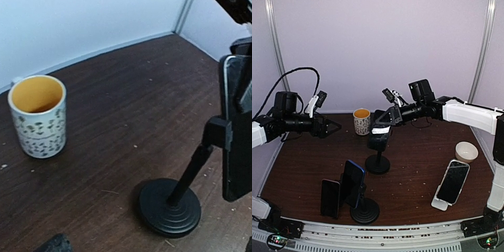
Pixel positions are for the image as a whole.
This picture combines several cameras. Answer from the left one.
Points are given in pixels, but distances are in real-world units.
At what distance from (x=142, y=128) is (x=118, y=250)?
252 mm

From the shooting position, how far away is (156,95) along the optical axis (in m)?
0.554

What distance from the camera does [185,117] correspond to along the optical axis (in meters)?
0.524

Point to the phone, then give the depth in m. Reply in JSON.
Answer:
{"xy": [246, 145], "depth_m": 0.200}

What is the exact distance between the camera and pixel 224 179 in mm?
198

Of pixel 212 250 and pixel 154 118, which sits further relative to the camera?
pixel 154 118

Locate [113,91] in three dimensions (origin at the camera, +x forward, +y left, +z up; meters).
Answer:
(0.536, 0.029, 0.083)

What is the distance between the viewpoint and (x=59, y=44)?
0.540 m

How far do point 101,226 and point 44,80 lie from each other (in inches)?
9.76

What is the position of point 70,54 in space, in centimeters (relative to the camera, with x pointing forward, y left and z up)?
(58.9, 15.6, 19.5)

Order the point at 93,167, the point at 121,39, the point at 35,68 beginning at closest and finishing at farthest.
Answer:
the point at 93,167, the point at 35,68, the point at 121,39

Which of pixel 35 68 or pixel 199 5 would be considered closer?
pixel 35 68

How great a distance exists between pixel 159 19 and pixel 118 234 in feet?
2.356

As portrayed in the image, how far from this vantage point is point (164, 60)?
2.198 feet

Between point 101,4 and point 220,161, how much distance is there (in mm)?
493

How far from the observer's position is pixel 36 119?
11.93 inches

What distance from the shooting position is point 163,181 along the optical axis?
1.225 feet

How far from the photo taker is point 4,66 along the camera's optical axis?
46.2cm
